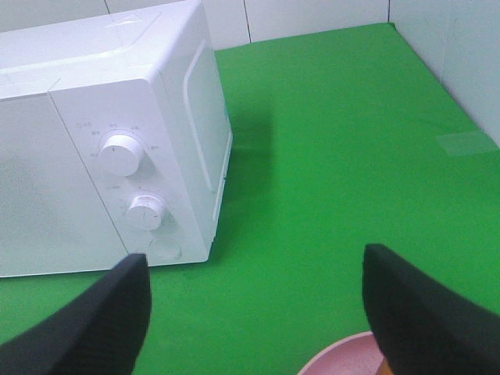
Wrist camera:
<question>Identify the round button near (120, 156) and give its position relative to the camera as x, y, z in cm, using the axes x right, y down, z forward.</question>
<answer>-11.9, -1.6, 35.9</answer>
